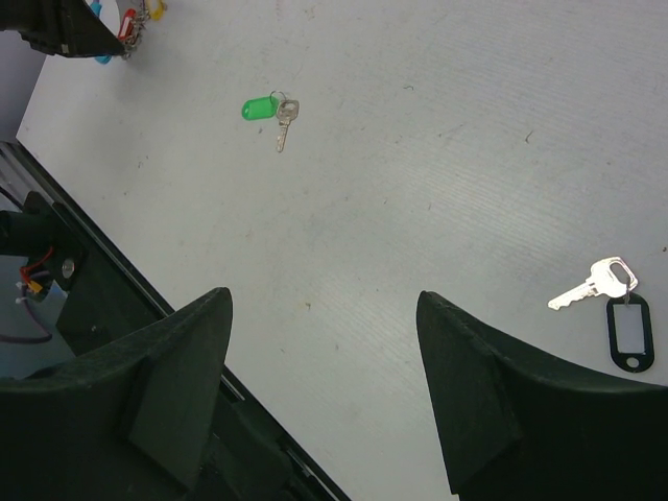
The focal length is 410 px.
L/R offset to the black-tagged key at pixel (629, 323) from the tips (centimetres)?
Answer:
About 18.9cm to the right.
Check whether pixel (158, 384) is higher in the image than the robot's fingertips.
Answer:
No.
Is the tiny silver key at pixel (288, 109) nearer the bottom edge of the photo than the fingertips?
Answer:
No.
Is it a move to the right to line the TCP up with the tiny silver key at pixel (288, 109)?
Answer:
no
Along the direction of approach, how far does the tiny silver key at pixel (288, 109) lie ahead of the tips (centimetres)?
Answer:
I'd say 29.1cm.
